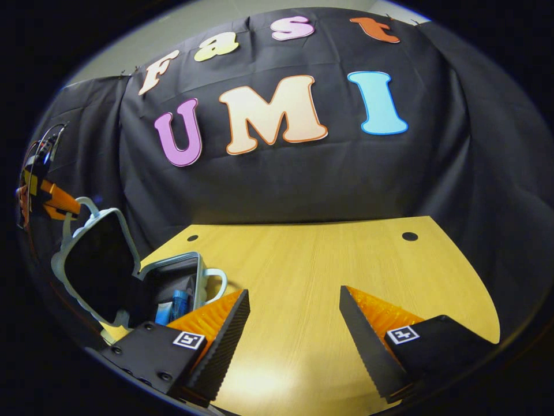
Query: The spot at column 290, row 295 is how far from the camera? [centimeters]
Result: 37.6 centimeters
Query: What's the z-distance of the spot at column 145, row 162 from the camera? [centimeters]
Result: 76.3 centimeters
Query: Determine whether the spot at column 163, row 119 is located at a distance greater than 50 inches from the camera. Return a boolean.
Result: false
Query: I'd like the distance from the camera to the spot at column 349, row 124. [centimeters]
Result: 52.0 centimeters
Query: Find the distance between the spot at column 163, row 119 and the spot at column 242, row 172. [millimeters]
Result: 529 millimeters
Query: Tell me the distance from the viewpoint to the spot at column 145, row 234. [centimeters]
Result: 86.5 centimeters
